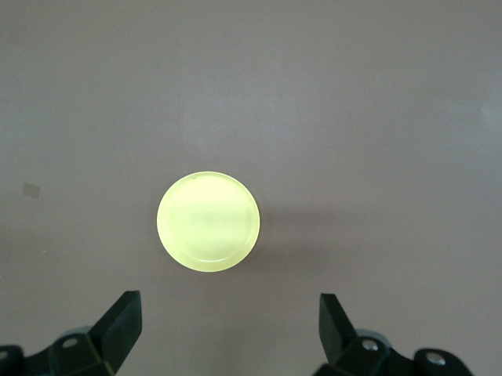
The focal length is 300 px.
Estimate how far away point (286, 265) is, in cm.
57.6
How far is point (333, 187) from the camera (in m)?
0.563
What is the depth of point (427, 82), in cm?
54.7
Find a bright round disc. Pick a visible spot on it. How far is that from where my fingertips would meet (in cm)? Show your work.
Where the fingertips would meet: pixel (232, 299), depth ≈ 16.4 cm
Bright round disc: pixel (208, 215), depth ≈ 56.2 cm
Ahead = object depth - fingertip depth = 56.2 - 16.4 = 39.8 cm
Right of the fingertips ≈ -7.2 cm
Down from the fingertips ≈ -1.1 cm
Total distance = √(ahead² + right² + down²) = √(39.8² + (-7.2)² + (-1.1)²) = 40.5 cm
